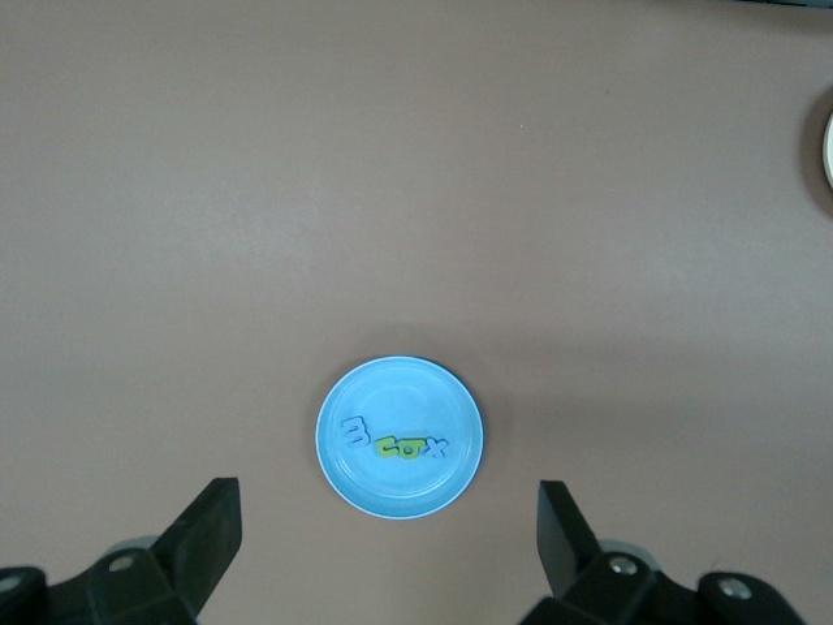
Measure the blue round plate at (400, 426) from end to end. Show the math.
Physical size ≈ 19.8 cm
Edges: (316, 438), (482, 438)
Size in pixels = 482 - 316 = 166 px
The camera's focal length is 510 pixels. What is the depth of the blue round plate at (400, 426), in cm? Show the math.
Distance from the camera = focal length · physical size / size in pixels = 510 · 19.8 / 166 = 60.8 cm
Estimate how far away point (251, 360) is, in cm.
61.8
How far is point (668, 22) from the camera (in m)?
0.588
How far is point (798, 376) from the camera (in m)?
0.620
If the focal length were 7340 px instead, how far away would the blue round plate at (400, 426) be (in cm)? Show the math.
Distance from the camera = focal length · physical size / size in pixels = 7340 · 19.8 / 166 = 875.5 cm
